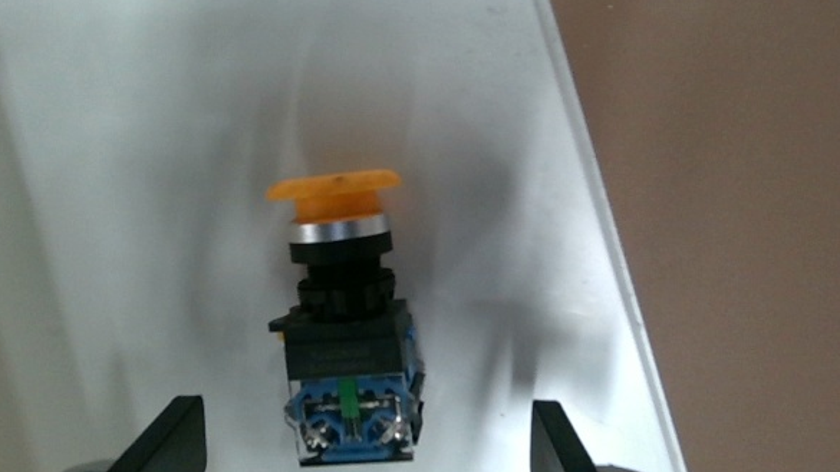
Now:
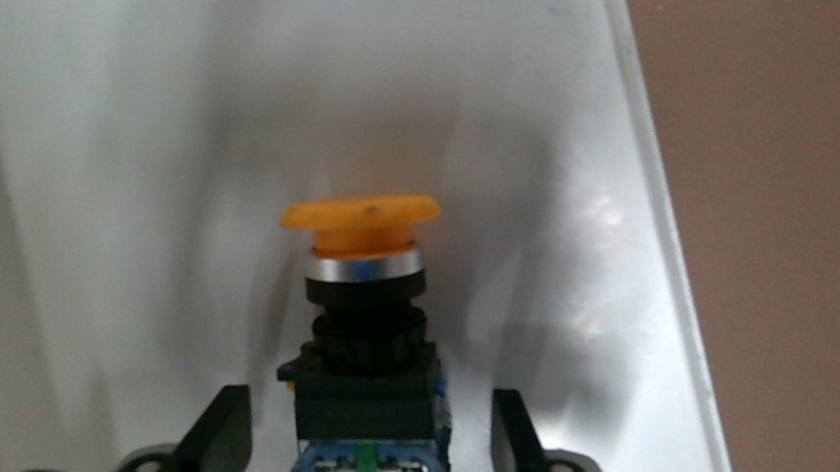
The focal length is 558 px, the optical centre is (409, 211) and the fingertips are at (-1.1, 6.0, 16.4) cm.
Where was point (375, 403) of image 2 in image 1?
[353, 345]
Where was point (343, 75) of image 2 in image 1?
[316, 73]
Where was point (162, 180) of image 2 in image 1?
[168, 173]
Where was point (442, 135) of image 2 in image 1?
[402, 120]
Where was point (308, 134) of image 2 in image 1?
[287, 124]
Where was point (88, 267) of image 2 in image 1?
[105, 257]
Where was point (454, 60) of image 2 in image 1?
[409, 56]
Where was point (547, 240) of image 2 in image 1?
[497, 206]
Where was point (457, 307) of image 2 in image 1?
[424, 271]
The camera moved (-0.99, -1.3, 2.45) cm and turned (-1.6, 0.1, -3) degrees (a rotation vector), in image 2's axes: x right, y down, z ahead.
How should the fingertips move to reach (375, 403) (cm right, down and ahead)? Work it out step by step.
Same point in image 1: (353, 345)
Lens distortion: small
Corrected for the turn = (353, 345) rotated by (1.6, -0.1, 3) degrees = (346, 326)
Shift in y = 326 - 403 = -77 px
Pixels from centre = 326 - 211 = 115 px
Depth = (focal length * move down - pixels from centre * move ahead) / shift = (558 * (-1.3) - 115 * 2.45) / (-77) = (-725.4 - 281.75) / (-77) = -1007.15 / (-77) = 13.1 cm
Right of the camera = (x - centre x) * depth / focal length = (375 - 409) * 13.1 / 558 = -0.8 cm
Down from the camera = (y - centre y) * depth / focal length = (403 - 211) * 13.1 / 558 = 4.5 cm
From the fingertips = (right, down, depth) - fingertips = (-0.8, 4.5, 13.1) - (-1.1, 6.0, 16.4) = (0.3, -1.5, -3.3) cm
If I closed now, would that point be between the fingertips? no
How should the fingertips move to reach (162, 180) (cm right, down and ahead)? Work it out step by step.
Same point in image 1: (168, 173)
Lens distortion: small
Corrected for the turn = (168, 173) rotated by (1.6, -0.1, 3) degrees = (169, 145)
Shift in y = 145 - 180 = -35 px
Pixels from centre = 145 - 211 = -66 px
Depth = (focal length * move down - pixels from centre * move ahead) / shift = (558 * (-1.3) - (-66) * 2.45) / (-35) = (-725.4 - (-161.7)) / (-35) = -563.7 / (-35) = 16.1 cm
Right of the camera = (x - centre x) * depth / focal length = (162 - 409) * 16.1 / 558 = -7.1 cm
Down from the camera = (y - centre y) * depth / focal length = (180 - 211) * 16.1 / 558 = -0.9 cm
From the fingertips = (right, down, depth) - fingertips = (-7.1, -0.9, 16.1) - (-1.1, 6.0, 16.4) = (-6.0, -6.9, -0.3) cm
If I closed now, would that point be between the fingertips? no
